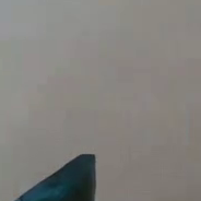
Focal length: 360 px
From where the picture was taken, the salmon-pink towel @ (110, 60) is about 16.5 cm away.
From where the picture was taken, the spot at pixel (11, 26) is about 18.3 cm away.
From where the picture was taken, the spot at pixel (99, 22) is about 17.4 cm away.
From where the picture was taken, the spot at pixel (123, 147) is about 14.9 cm away.
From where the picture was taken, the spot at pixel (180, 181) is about 13.9 cm away.
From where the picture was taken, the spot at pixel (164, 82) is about 15.6 cm away.
